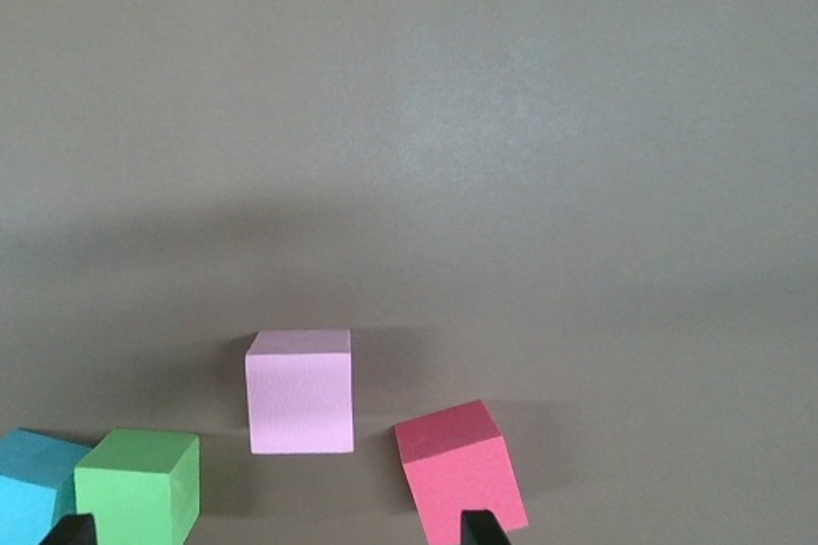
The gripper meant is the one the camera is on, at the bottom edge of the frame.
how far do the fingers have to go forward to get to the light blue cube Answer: 7.9 inches
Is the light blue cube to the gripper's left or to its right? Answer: left
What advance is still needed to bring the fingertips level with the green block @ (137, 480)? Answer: 7.7 inches
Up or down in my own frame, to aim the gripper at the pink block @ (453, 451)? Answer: down
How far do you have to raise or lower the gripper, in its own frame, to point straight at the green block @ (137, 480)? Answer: 2.9 inches down
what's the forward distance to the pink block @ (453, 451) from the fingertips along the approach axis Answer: 7.3 inches
